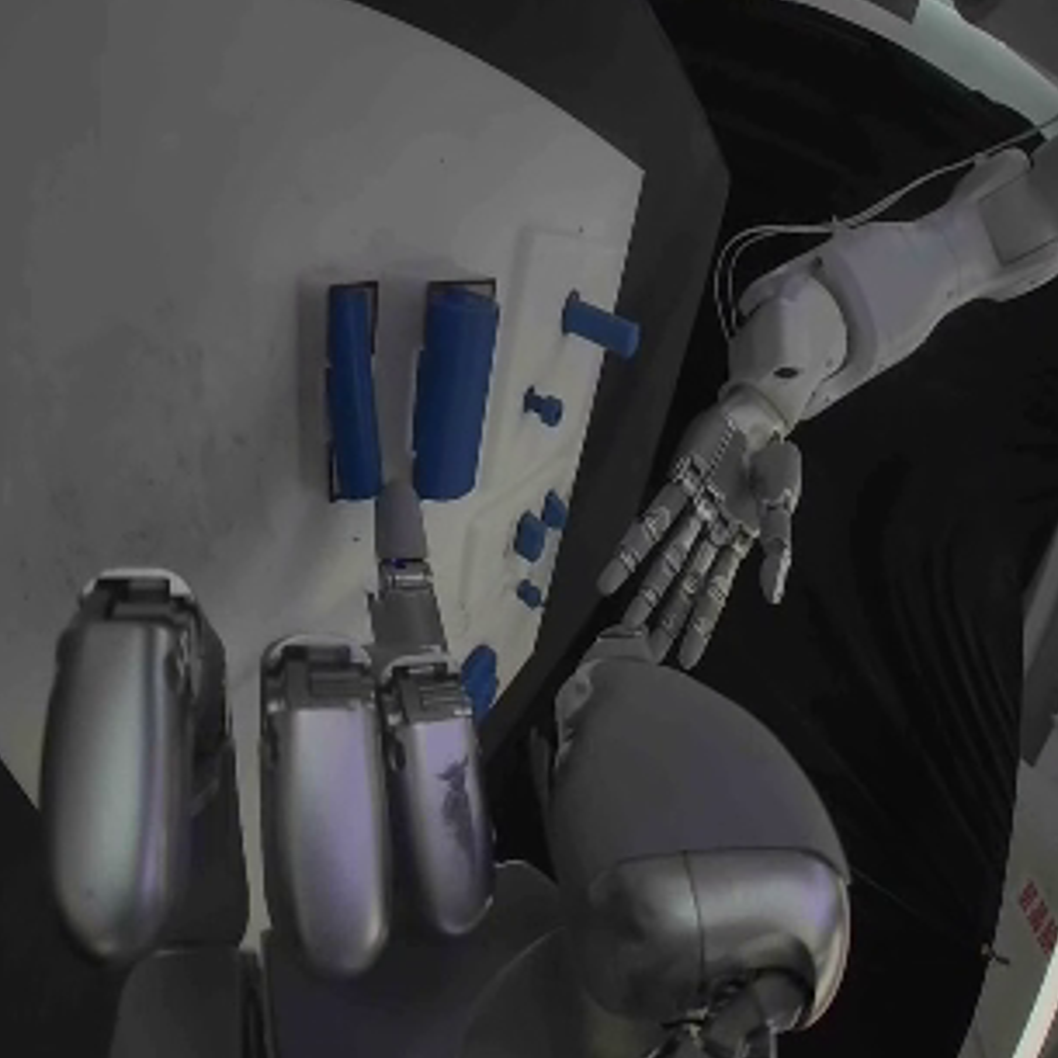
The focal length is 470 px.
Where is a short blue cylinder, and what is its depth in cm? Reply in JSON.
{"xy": [459, 331], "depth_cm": 15.3}
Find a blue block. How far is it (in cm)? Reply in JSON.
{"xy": [581, 320], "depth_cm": 24.4}
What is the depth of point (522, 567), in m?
0.384
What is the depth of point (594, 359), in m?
0.348
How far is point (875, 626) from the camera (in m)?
0.703
